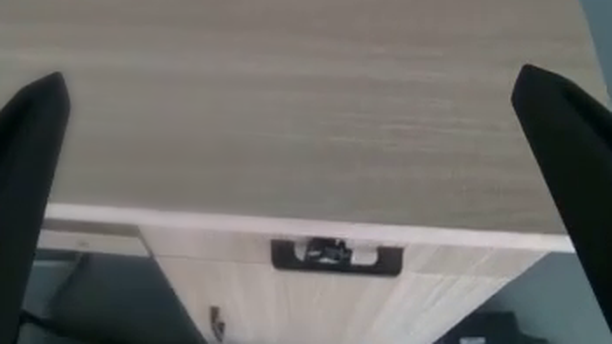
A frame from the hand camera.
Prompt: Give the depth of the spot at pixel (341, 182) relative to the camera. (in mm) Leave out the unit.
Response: 413

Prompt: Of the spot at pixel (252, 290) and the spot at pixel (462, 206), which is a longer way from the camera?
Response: spot at pixel (252, 290)

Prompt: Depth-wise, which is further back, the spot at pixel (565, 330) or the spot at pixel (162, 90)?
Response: spot at pixel (565, 330)

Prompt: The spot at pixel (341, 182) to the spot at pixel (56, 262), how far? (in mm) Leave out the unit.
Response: 872

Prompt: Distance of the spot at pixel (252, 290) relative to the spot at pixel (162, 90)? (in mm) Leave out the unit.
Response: 285

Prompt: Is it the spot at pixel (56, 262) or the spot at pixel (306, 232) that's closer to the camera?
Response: spot at pixel (306, 232)

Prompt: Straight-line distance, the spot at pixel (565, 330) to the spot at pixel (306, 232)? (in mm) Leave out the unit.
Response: 921

